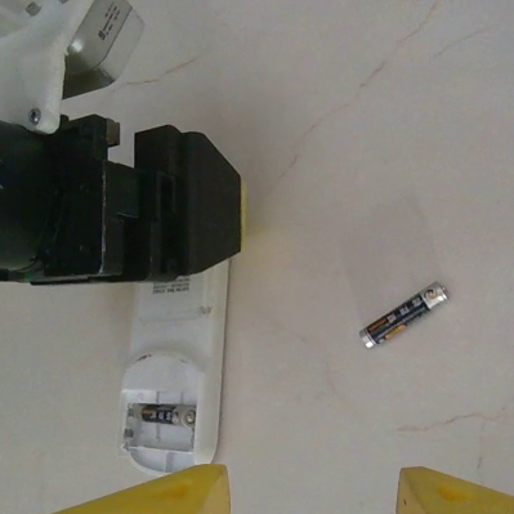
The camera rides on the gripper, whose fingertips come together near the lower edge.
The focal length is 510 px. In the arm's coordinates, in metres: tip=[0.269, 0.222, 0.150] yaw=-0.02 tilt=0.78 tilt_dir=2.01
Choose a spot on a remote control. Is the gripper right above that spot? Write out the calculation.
Remote control: at (183, 329)
Spot straight below the gripper: (438, 450)
Gap right in the picture ≈ -0.124 m
Gap up in the picture ≈ 0.057 m
Picture right, in the arm's axes = (cos(yaw), sin(yaw)) = (cos(-0.02), sin(-0.02)) = (1.000, -0.020)
Picture up, in the arm's axes = (-sin(yaw), cos(yaw)) = (0.020, 1.000)
Move = gap right · picture right + gap up · picture up = -0.124 · (1.000, -0.020) + 0.057 · (0.020, 1.000) = (-0.123, 0.059) m
Target = tip + move = (0.269, 0.222) + (-0.123, 0.059) = (0.146, 0.281) m
Length of the move = √((-0.123)² + 0.059²) = 0.136 m
Lined up (within 0.02 m)? 0.136 ≥ 0.02, so no
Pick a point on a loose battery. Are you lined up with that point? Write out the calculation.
Loose battery: at (402, 316)
Spot straight below the gripper: (438, 450)
Gap right in the picture ≈ -0.012 m
Gap up in the picture ≈ 0.058 m
Picture right, in the arm's axes = (cos(yaw), sin(yaw)) = (cos(-0.02), sin(-0.02)) = (1.000, -0.020)
Picture up, in the arm's axes = (-sin(yaw), cos(yaw)) = (0.020, 1.000)
Move = gap right · picture right + gap up · picture up = -0.012 · (1.000, -0.020) + 0.058 · (0.020, 1.000) = (-0.011, 0.058) m
Target = tip + move = (0.269, 0.222) + (-0.011, 0.058) = (0.258, 0.280) m
Length of the move = √((-0.011)² + 0.058²) = 0.059 m
Lined up (within 0.02 m)? 0.059 ≥ 0.02, so no
